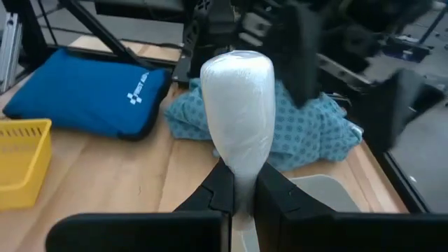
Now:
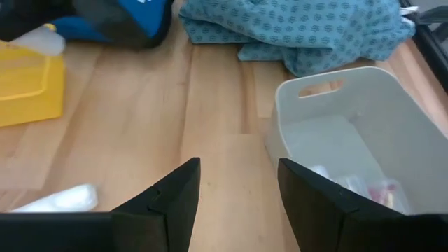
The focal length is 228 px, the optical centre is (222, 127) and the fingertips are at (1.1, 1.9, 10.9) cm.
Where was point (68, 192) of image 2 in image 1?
out of view
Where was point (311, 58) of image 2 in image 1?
[276, 160]
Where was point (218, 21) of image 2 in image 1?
[196, 124]
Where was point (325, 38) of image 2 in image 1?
[286, 145]
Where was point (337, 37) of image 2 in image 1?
[295, 145]
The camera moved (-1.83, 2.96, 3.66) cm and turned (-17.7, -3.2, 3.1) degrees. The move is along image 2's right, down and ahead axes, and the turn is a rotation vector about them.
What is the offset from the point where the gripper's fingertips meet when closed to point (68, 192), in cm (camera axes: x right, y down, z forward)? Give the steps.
Match in image 1: out of view, so can't triangulate
Estimated depth ≈ 21.4 cm
Right of the camera ≈ -14.6 cm
Down from the camera ≈ 6.2 cm
From the fingertips = (right, down, depth) - fingertips = (-14.6, 6.2, 21.4) - (1.1, 1.9, 10.9) = (-15.7, 4.3, 10.5) cm
Is that point where the fingertips would close? no
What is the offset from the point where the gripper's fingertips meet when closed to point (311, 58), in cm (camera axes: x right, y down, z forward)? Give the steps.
Match in image 1: (276, 160)
Lens distortion: small
With the camera's turn undone = (276, 160) rotated by (17.7, 3.2, -3.1) degrees = (290, 86)
Disparity in y = 86 - 58 = 28 px
Pixels from centre = 86 - 127 = -41 px
Depth = (focal length × move down - pixels from centre × move ahead) / disparity = (228 × 2.96 - (-41) × 3.66) / 28 = (674.88 - (-150.06)) / 28 = 824.94 / 28 = 29.5 cm
Right of the camera ≈ 11.7 cm
Down from the camera ≈ -9.0 cm
From the fingertips = (right, down, depth) - fingertips = (11.7, -9.0, 29.5) - (1.1, 1.9, 10.9) = (10.6, -10.9, 18.6) cm
Is that point where the fingertips would close? no
